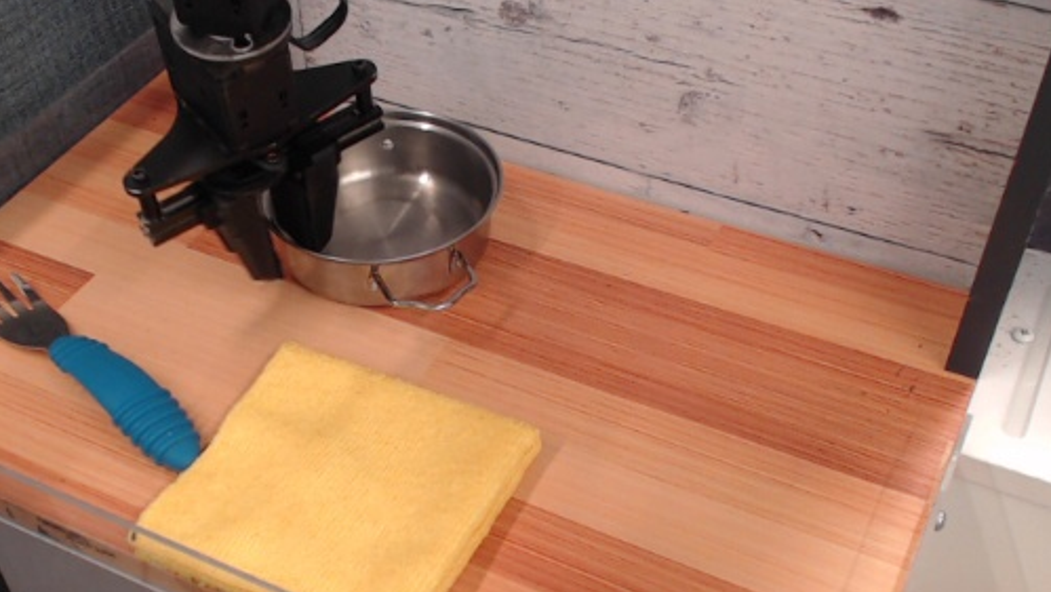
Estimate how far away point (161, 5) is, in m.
0.433
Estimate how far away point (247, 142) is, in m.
0.448
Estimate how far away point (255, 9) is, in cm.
40.6
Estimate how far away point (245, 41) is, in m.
0.416
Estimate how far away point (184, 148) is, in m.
0.453
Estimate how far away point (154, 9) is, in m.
0.439
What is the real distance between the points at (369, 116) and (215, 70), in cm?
8.2
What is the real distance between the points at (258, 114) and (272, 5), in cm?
4.1
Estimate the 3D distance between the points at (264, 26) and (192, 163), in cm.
6.0
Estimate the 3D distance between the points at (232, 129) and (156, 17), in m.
0.047
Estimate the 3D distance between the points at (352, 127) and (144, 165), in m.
0.082
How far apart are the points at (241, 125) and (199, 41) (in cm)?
3.4
